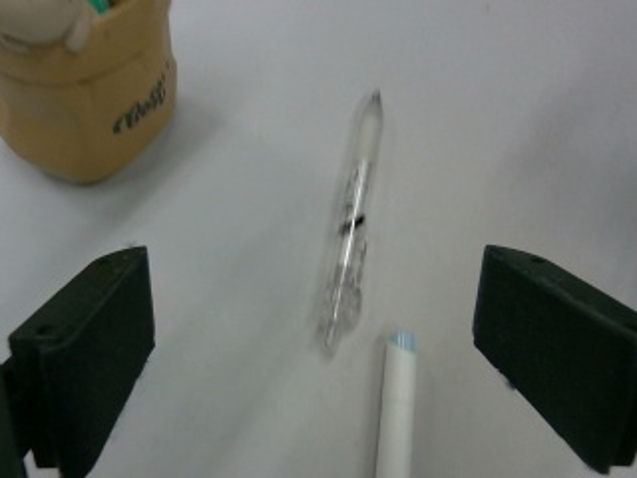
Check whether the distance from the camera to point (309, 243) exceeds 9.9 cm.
yep
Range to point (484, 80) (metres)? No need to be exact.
Somewhere near 0.28 m.
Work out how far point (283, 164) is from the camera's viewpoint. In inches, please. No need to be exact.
Point (283, 164) sits about 9 in away.
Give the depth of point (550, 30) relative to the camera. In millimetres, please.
Estimated at 316 mm.
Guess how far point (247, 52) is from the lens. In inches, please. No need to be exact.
10 in from the camera.
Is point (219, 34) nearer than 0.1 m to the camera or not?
nope
